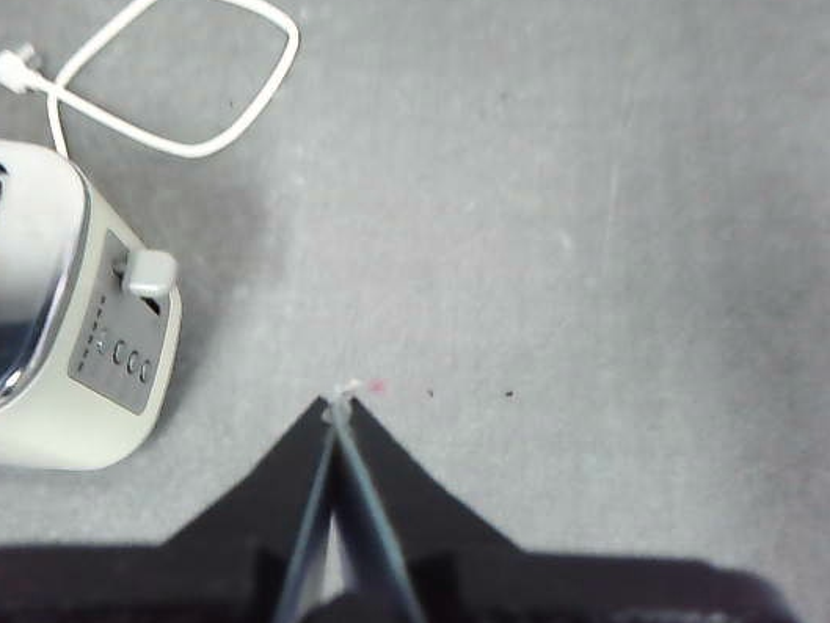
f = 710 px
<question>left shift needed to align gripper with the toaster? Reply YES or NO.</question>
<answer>YES</answer>
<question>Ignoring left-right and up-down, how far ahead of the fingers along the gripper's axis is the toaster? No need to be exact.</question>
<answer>approx. 19 cm</answer>
